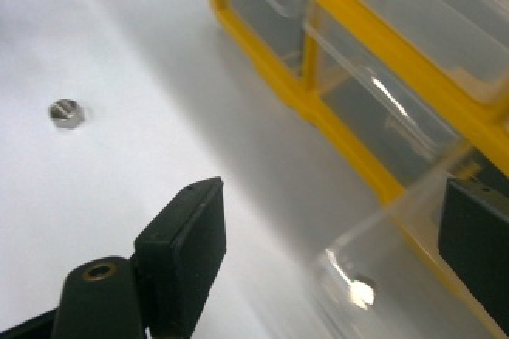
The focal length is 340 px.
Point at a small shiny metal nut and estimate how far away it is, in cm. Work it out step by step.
Location: (65, 112)
Opposite edges: (57, 101), (75, 128)
Span in the image = √((75 − 57)² + (128 − 101)²) = 32 px
Actual span ≈ 2.6 cm
Depth = focal length × actual span / span in the image = 340 × 2.6 / 32 = 27.6 cm
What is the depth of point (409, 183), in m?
0.222
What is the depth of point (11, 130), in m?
0.271
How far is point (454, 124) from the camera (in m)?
0.151
